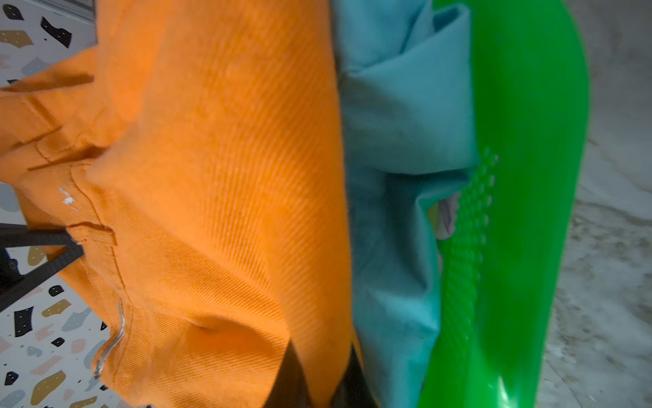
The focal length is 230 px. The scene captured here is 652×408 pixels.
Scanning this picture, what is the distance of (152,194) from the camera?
0.078 metres

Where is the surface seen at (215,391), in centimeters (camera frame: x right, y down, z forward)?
(-5.5, 9.2, 11.9)

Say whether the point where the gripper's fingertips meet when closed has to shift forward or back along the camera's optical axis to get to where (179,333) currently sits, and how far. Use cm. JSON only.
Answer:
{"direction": "forward", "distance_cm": 4.6}

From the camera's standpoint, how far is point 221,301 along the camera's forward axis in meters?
0.117

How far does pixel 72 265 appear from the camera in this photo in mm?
202

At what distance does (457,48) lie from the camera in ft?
0.207

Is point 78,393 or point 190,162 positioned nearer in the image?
point 190,162

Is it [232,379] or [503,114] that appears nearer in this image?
[503,114]

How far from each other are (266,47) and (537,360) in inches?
4.58

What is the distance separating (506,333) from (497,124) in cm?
6.9

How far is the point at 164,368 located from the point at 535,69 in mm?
215

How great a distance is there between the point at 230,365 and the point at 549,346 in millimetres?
194

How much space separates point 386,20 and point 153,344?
21.8 cm

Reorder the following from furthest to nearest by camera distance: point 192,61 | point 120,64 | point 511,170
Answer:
point 120,64 > point 511,170 > point 192,61

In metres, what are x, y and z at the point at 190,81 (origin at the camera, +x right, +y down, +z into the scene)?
(-0.033, -0.029, 0.057)

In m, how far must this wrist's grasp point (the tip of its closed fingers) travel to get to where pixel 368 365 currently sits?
0.029

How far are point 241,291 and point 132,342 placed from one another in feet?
0.464

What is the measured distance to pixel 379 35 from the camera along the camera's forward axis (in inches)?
2.40

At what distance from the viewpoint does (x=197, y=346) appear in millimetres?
125

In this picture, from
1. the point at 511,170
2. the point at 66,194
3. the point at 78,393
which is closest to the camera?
the point at 511,170

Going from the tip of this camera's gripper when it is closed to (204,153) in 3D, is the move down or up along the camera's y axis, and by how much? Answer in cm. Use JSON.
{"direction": "up", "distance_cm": 6.3}

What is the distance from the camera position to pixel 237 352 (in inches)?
4.44

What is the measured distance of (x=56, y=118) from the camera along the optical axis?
175 millimetres

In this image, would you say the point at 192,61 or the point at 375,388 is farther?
the point at 375,388

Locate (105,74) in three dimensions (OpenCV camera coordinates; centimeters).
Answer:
(-10.6, -5.9, 11.2)

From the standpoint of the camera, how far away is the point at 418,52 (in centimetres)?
6.0

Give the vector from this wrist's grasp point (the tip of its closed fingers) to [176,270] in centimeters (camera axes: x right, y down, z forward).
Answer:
(-8.4, -1.4, 3.6)
